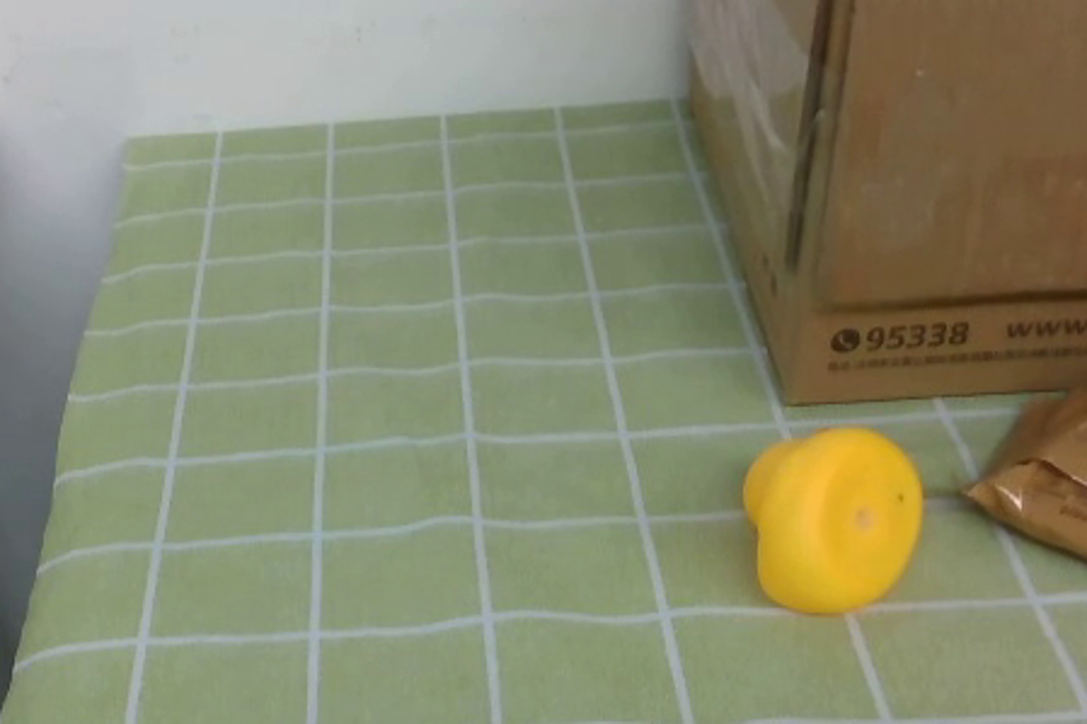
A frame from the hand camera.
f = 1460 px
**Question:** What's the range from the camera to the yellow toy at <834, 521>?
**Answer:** 414 mm

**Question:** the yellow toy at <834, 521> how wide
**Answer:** 48 mm

